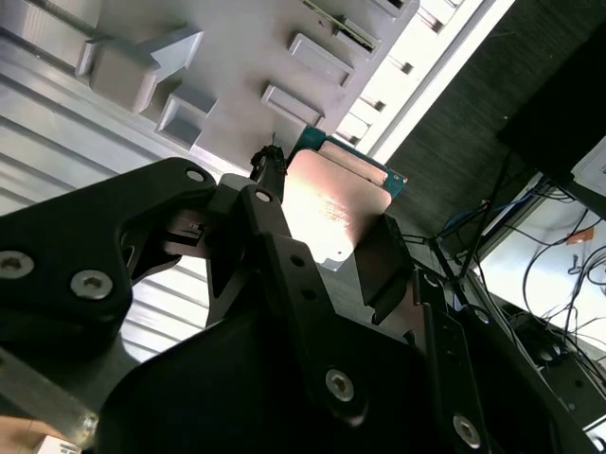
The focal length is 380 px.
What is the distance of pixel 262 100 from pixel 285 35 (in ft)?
0.184

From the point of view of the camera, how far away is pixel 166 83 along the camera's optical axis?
1.084ft

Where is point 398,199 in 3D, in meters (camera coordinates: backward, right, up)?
(-1.353, 0.347, 0.090)

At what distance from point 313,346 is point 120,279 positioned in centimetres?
3.8

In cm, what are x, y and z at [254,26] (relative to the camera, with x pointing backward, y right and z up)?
(-30.6, -3.9, 16.3)

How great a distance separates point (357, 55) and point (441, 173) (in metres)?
1.075

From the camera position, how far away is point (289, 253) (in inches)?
3.53

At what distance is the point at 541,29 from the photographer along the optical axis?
105.3cm

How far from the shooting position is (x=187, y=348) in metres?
0.066

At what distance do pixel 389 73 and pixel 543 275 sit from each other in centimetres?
138.0

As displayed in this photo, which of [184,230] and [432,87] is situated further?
[432,87]

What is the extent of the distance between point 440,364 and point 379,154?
0.312m

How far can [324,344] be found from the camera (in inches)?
2.77

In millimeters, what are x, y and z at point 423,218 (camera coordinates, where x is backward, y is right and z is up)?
(-1404, 456, 19)

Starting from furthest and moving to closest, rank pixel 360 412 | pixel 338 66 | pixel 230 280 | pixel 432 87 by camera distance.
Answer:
pixel 432 87 → pixel 338 66 → pixel 230 280 → pixel 360 412

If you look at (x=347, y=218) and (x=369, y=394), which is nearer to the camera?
(x=369, y=394)

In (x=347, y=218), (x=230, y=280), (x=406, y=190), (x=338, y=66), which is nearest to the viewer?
(x=230, y=280)

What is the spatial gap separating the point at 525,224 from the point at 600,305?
592 millimetres

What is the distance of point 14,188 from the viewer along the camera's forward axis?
0.387 meters

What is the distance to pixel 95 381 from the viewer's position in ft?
0.202

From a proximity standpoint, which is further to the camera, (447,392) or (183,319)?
(183,319)

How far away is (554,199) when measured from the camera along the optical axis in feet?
3.834

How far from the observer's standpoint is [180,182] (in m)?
0.102
